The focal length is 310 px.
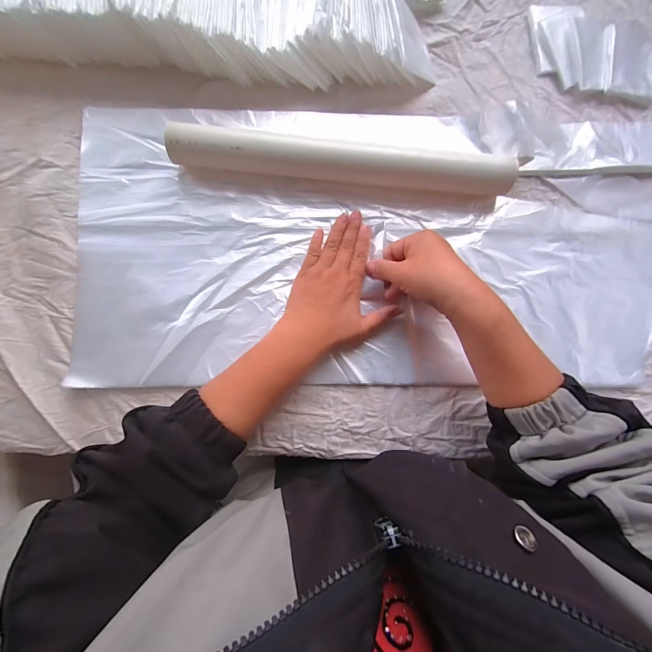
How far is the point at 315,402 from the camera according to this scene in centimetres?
33.8

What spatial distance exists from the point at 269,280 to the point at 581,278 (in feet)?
1.15

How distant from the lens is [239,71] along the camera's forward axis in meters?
0.34

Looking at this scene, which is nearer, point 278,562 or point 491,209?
point 278,562

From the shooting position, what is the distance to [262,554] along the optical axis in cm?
18.7

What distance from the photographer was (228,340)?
1.093 ft

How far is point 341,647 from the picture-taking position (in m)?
0.12

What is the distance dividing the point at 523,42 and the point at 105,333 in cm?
59.4

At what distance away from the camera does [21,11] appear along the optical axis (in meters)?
0.30

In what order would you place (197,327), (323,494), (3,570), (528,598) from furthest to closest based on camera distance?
(197,327), (323,494), (3,570), (528,598)

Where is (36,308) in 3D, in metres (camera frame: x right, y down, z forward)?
(-0.314, -0.019, 0.336)

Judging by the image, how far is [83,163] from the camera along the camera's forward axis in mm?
340

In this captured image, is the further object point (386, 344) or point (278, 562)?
point (386, 344)

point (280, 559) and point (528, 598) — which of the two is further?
point (280, 559)

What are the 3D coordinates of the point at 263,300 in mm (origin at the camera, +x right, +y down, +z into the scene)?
(-68, -27, 339)

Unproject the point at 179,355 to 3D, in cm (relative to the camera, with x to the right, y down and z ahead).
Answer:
(-15.4, 3.1, 32.6)

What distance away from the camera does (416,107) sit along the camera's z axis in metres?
0.37

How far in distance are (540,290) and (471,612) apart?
0.33 meters

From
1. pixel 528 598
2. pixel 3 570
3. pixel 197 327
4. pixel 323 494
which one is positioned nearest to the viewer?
pixel 528 598

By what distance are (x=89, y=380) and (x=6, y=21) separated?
368 millimetres

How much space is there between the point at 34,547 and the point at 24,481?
42.9cm

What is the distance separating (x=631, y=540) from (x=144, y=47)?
608 millimetres

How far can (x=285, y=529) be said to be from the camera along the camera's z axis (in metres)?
0.20
